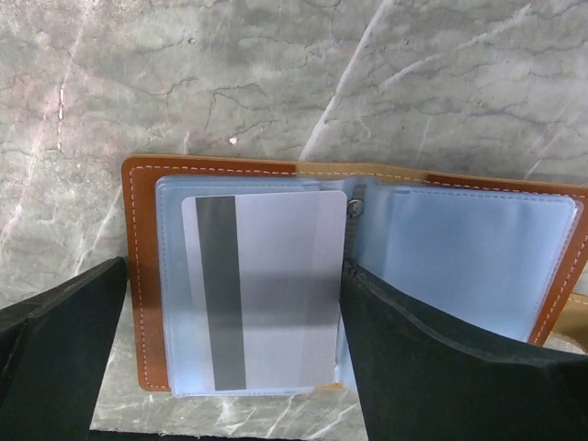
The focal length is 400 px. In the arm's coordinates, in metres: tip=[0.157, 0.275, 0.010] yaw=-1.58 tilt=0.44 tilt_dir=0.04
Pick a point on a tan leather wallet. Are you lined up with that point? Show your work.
Tan leather wallet: at (576, 317)
Where the gripper would land: (228, 268)
Offset right in the picture ≈ 0.142 m
Offset up in the picture ≈ -0.026 m
Picture right, in the arm's axes = (cos(yaw), sin(yaw)) = (cos(-1.58), sin(-1.58)) = (-0.009, -1.000)
Picture up, in the arm's axes = (-sin(yaw), cos(yaw)) = (1.000, -0.009)
Move = offset right × picture right + offset up × picture up = 0.142 × (-0.009, -1.000) + (-0.026) × (1.000, -0.009) = (-0.027, -0.142) m
Goal = tip + move = (0.157, 0.275) + (-0.027, -0.142) = (0.130, 0.133) m
Length of the move = √((-0.027)² + (-0.142)²) = 0.145 m
Lined up (within 0.02 m)? 0.145 ≥ 0.02, so no
